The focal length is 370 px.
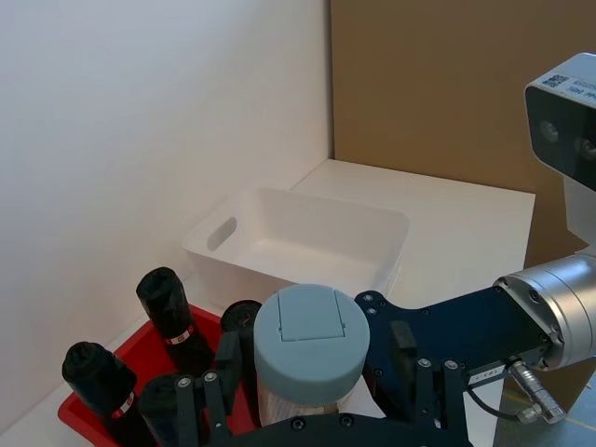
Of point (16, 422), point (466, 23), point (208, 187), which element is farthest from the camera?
point (466, 23)

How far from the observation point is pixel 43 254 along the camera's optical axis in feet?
1.394

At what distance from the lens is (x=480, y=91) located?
738mm

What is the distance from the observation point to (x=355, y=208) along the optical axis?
1.910ft

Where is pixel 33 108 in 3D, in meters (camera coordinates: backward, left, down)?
(-0.385, 0.282, -0.117)

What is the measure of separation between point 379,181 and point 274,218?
12.79 inches

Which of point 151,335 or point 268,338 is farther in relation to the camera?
point 151,335

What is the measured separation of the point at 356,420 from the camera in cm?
13.0

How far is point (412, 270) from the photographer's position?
61.1 cm

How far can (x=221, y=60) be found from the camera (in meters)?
0.595

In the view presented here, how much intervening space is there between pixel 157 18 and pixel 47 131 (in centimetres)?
21.0

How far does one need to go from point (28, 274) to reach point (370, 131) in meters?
0.737

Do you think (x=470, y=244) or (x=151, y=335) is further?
(x=470, y=244)

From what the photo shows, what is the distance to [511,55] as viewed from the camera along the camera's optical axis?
2.243 ft

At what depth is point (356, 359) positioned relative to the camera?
6.23 inches

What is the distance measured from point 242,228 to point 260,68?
30.1 cm

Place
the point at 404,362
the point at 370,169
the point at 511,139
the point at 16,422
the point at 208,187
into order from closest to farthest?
1. the point at 404,362
2. the point at 16,422
3. the point at 208,187
4. the point at 511,139
5. the point at 370,169

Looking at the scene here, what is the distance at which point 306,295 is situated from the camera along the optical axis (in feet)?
0.574

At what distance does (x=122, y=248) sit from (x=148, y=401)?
296 millimetres

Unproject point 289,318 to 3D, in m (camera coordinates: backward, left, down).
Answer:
(-0.168, 0.005, 0.046)

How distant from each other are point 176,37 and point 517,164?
2.286 ft

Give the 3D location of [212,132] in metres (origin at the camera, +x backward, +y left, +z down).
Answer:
(-0.617, 0.146, -0.144)

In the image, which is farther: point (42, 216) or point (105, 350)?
point (42, 216)
